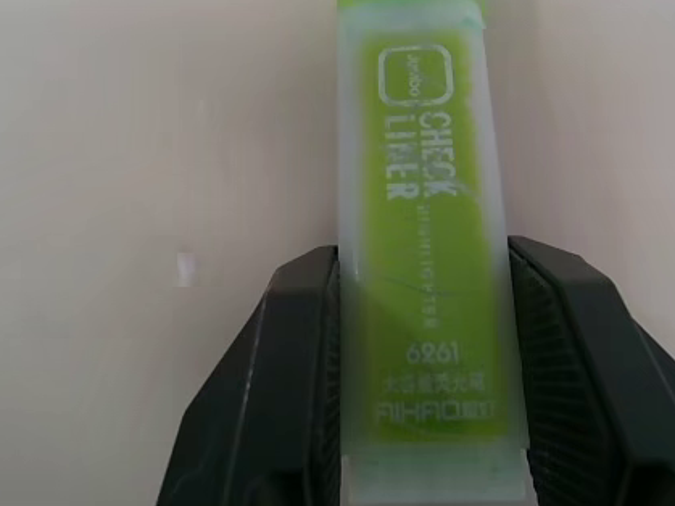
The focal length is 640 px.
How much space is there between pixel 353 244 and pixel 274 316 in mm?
19

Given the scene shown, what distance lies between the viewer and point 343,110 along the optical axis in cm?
9.4

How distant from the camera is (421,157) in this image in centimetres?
8.8

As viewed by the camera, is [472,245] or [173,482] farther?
[472,245]

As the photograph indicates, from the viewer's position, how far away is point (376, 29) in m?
0.094

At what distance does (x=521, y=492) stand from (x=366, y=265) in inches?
1.38

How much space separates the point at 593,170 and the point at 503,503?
2.27 inches

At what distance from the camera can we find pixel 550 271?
7.6cm

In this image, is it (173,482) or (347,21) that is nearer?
(173,482)

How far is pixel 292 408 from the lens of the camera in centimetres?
6.2

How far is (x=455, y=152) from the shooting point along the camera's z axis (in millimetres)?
88

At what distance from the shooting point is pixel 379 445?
0.081 m

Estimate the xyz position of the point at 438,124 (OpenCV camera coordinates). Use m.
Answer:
(0.014, -0.018, 0.089)

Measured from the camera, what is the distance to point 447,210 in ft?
0.281

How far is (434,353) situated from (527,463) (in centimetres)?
1.8

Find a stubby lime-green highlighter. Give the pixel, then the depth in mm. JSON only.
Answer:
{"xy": [419, 194], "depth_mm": 87}

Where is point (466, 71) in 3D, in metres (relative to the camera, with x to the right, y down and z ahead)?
(0.019, -0.027, 0.091)
